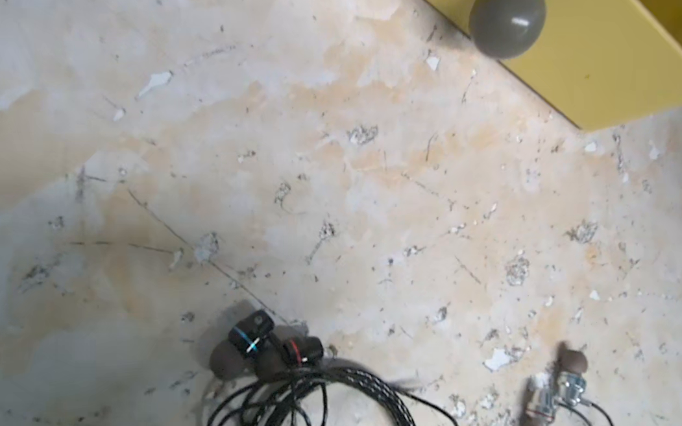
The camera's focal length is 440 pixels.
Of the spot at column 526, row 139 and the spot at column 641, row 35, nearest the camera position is the spot at column 641, row 35.
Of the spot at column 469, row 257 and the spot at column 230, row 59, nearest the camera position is the spot at column 230, row 59.
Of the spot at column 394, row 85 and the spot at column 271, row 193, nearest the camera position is the spot at column 271, row 193.
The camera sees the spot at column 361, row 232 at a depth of 7 inches.
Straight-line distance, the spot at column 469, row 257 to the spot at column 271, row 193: 4 inches.
